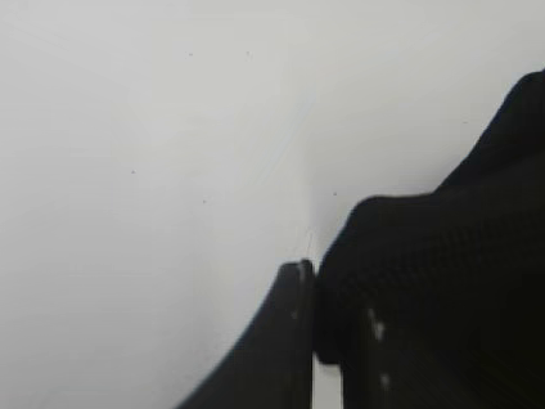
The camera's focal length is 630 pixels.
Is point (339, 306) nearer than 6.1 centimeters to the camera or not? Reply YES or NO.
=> NO
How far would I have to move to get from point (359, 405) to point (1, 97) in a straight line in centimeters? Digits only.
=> 29.5
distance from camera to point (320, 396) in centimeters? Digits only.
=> 26.8
